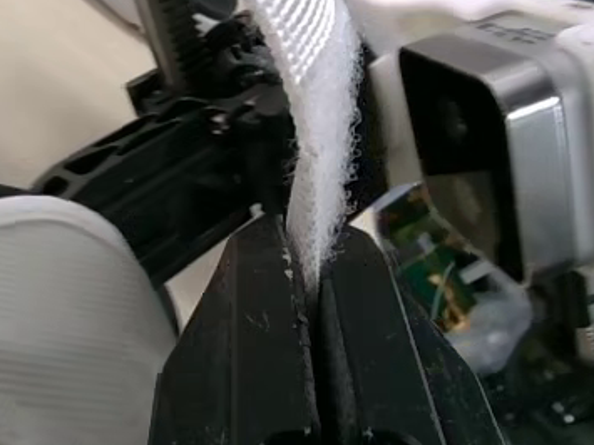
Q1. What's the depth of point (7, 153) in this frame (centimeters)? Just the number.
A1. 19.4

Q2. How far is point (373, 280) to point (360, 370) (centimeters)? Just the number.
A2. 1.5

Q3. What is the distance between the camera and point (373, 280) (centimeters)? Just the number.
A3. 7.8

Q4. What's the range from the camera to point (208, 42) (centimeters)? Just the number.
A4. 16.1

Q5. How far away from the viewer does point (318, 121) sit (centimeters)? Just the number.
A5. 7.9

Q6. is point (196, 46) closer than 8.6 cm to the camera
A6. no

